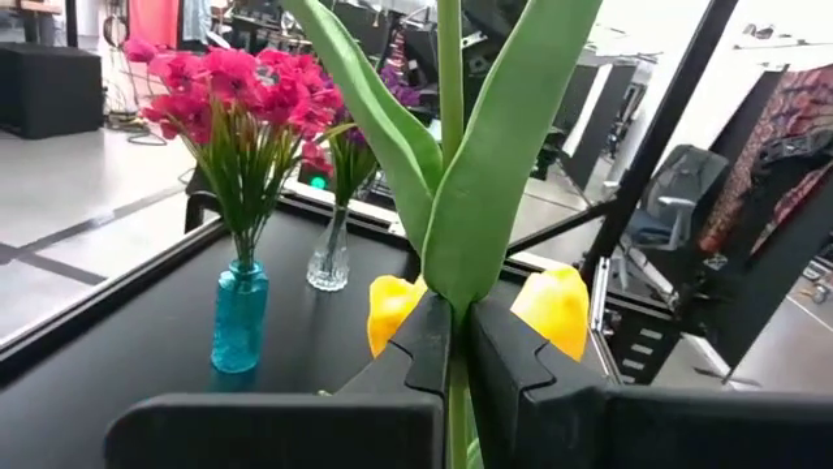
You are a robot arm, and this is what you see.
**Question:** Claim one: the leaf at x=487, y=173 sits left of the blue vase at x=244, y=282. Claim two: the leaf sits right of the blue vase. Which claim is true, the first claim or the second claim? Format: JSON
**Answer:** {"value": "the second claim"}

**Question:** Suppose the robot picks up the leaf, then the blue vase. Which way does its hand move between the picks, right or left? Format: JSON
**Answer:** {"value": "left"}

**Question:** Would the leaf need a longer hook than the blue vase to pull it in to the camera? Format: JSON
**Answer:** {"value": "no"}

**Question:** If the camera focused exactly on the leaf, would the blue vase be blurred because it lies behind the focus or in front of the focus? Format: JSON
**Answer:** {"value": "behind the focus"}

